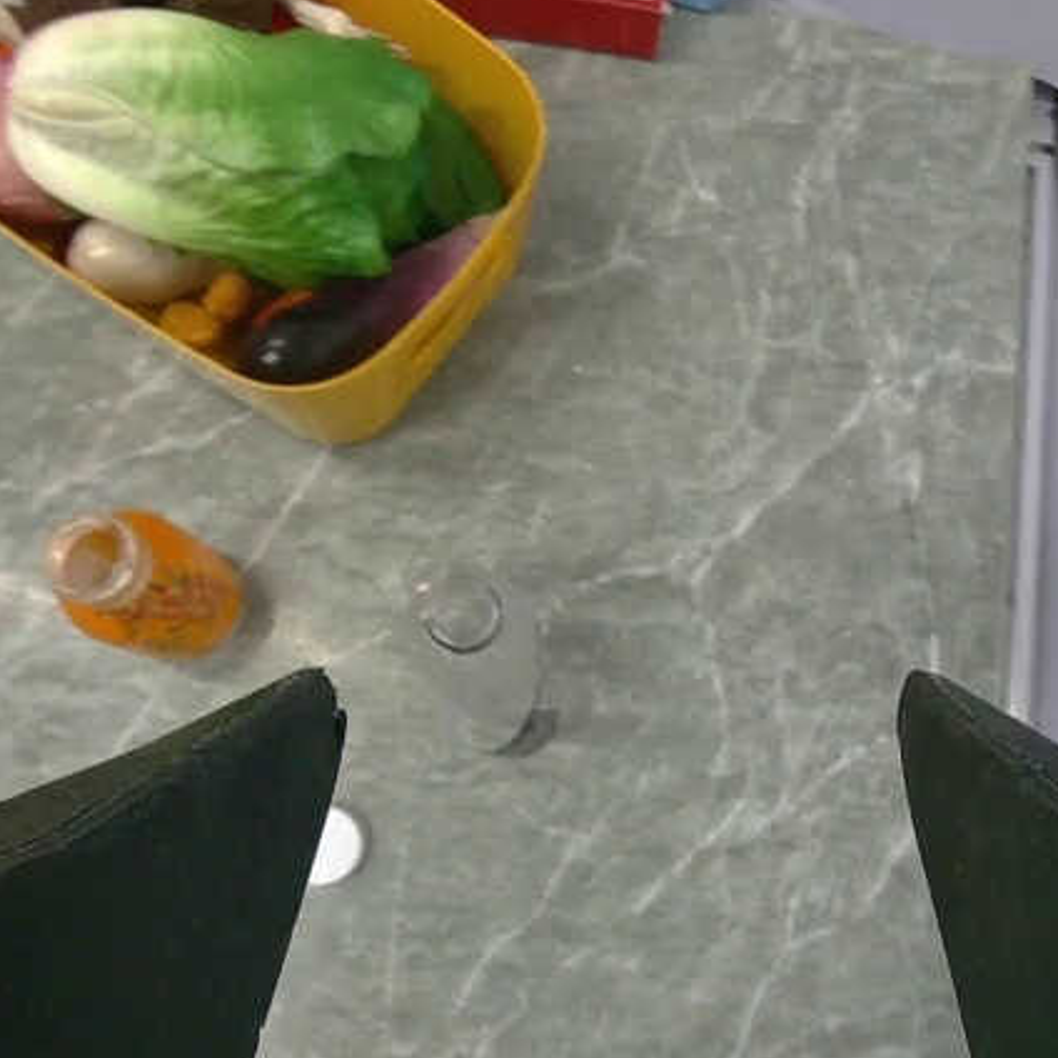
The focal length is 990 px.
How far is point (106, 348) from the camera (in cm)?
54.0
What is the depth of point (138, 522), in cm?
43.7
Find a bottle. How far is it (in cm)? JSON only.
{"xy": [140, 585], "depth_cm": 42.1}
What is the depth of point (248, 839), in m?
0.117
